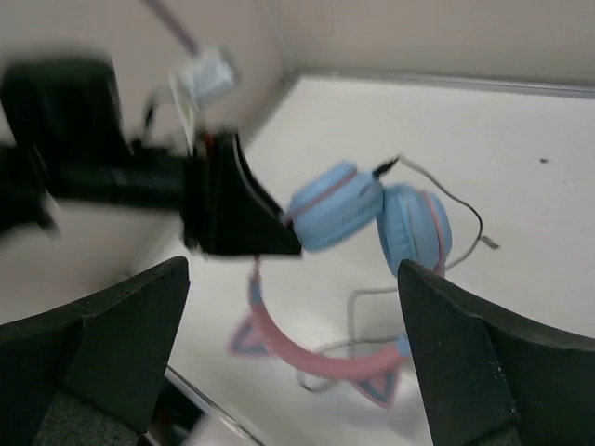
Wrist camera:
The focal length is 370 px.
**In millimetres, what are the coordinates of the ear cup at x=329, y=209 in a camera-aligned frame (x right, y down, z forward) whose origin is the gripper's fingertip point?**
25, -28, 142

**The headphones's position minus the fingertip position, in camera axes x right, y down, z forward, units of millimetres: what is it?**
38, -36, 141

